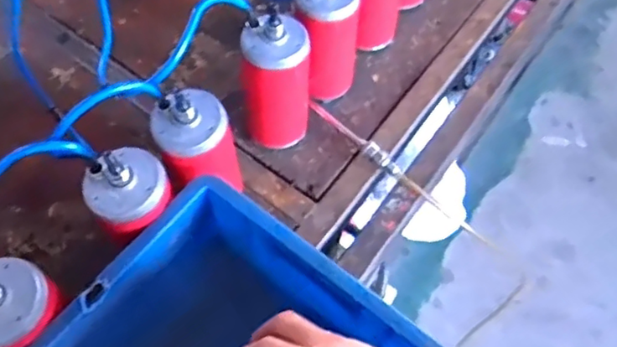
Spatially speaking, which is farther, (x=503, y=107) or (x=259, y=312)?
(x=503, y=107)

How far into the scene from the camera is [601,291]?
1493 millimetres

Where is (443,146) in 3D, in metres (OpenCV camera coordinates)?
(0.178, -0.037, 0.778)

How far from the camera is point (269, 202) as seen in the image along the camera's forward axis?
0.727 m

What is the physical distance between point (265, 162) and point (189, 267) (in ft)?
0.624

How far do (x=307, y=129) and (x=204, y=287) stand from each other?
25.5cm

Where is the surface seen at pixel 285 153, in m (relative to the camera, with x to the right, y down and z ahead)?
(-0.030, -0.026, 0.761)

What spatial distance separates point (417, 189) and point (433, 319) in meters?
0.773

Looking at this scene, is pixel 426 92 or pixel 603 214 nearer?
pixel 426 92

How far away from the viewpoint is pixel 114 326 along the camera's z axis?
0.582 m

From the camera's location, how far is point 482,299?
1474 millimetres

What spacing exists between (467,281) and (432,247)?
0.377ft

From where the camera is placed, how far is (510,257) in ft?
5.012

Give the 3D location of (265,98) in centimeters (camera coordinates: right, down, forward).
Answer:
(-5.1, -8.9, 69.1)

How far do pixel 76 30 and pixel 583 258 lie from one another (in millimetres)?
1309

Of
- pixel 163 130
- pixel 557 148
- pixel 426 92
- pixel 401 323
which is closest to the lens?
pixel 401 323

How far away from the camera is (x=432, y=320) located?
1418mm

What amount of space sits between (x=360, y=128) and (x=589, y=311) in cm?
99.3

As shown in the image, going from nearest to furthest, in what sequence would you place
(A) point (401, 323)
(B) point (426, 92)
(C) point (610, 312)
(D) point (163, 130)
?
1. (A) point (401, 323)
2. (D) point (163, 130)
3. (B) point (426, 92)
4. (C) point (610, 312)

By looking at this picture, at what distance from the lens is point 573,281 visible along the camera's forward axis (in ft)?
4.942

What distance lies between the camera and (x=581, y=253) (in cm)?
153.1

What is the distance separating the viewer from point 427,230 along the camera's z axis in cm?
120.4

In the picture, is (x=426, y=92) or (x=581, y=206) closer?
(x=426, y=92)
